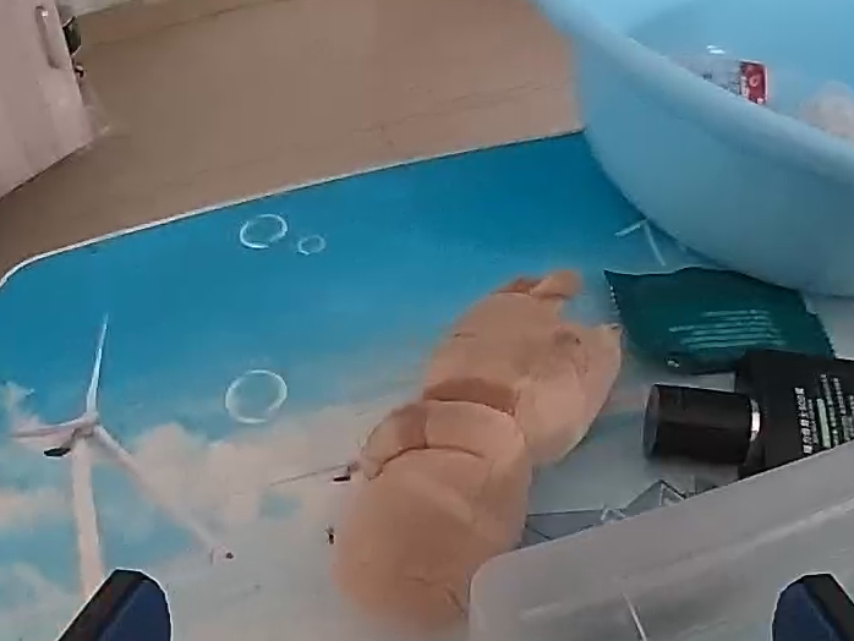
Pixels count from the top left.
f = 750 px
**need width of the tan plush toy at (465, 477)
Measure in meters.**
Probably around 0.04 m.

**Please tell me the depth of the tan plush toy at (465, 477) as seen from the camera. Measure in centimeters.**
Close to 18 cm.

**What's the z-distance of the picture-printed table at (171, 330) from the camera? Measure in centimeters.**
26 cm, roughly.

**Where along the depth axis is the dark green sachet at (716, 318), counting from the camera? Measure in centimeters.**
Around 26 cm.

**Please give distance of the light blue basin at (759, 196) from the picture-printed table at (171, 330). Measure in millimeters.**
210 mm or so.

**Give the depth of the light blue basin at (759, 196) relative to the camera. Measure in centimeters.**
About 23 cm from the camera.

